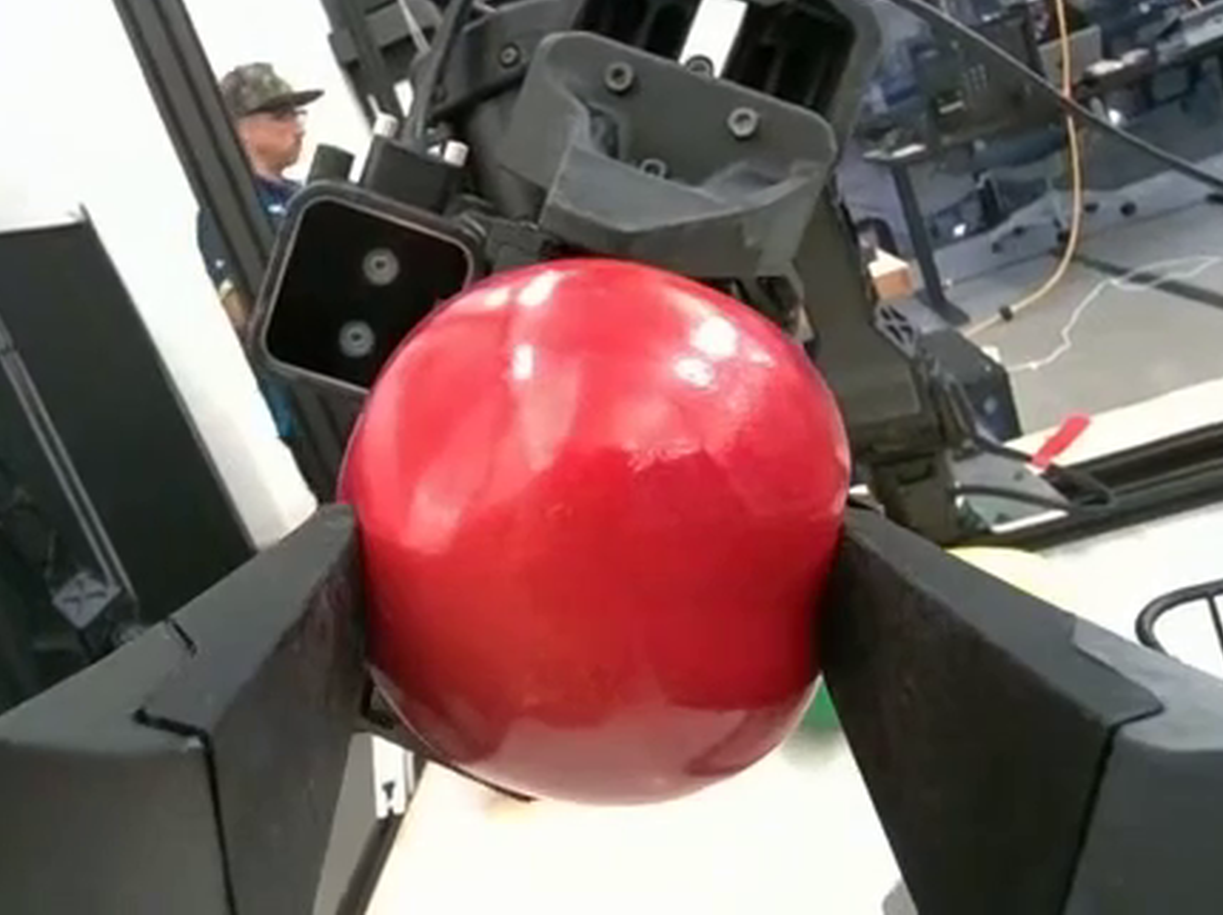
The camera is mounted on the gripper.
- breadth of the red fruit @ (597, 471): 5.3 cm
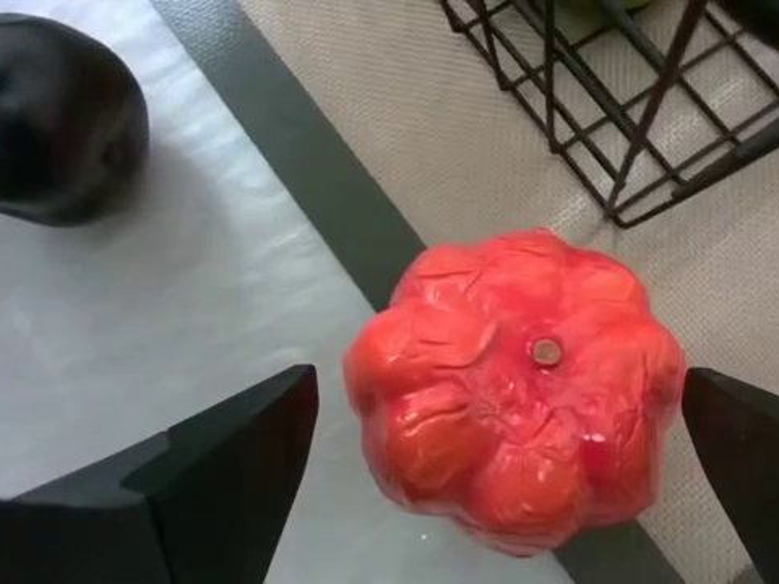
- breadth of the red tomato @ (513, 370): 6.4 cm
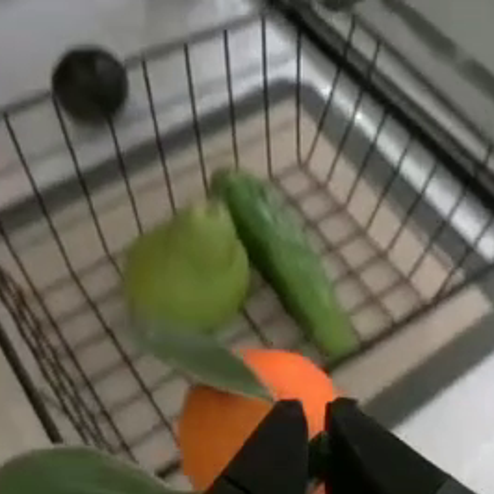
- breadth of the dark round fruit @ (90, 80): 5.5 cm
